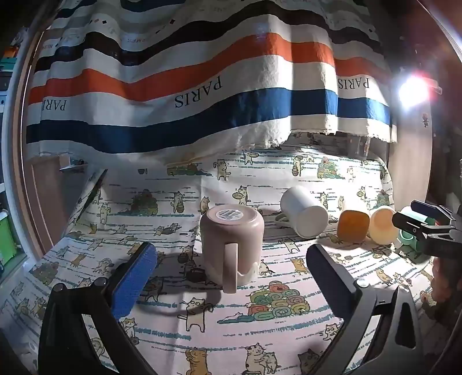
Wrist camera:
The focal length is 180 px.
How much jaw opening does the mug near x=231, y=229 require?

It's about 0.075m across.

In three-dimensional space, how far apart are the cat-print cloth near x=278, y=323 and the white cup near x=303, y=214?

Around 0.204m, point to point.

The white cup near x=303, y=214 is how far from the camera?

It's about 0.306m away.

